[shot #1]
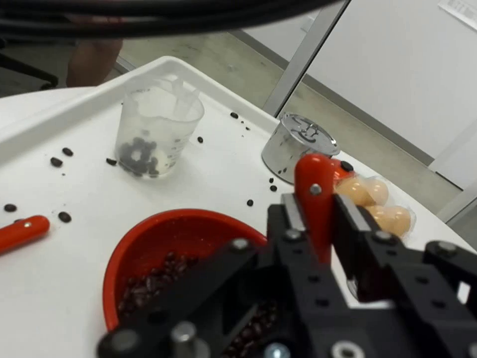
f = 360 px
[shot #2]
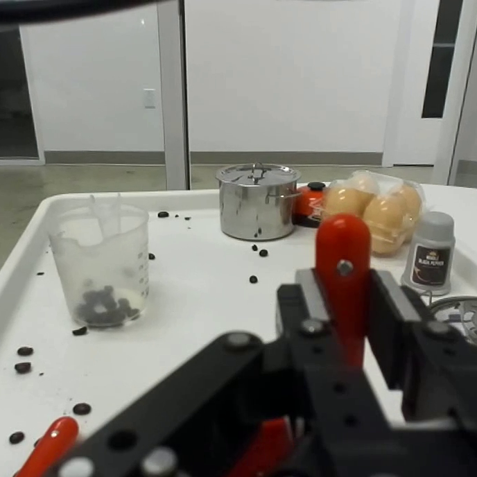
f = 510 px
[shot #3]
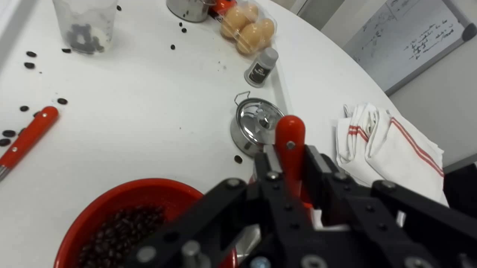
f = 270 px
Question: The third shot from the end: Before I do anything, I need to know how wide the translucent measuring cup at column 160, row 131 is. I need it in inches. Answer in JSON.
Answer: {"estimate_in": 2.8}

